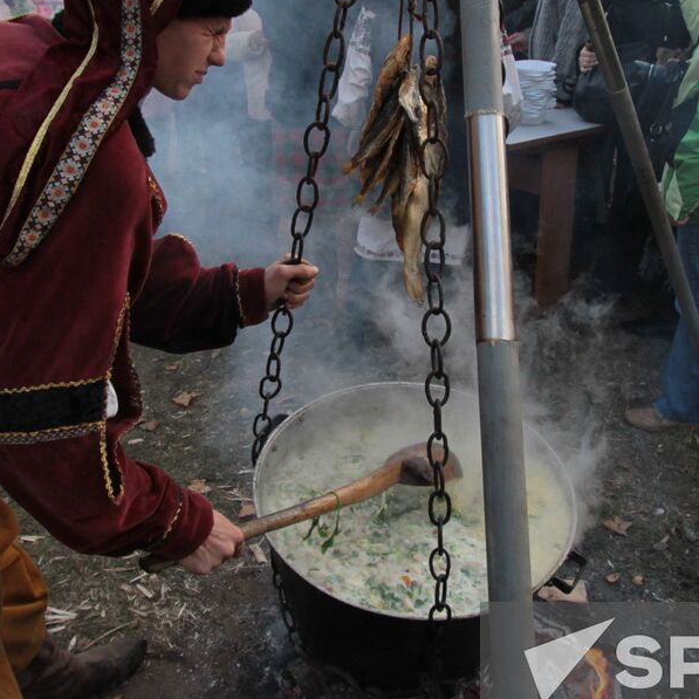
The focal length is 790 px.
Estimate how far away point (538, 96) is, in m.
4.516
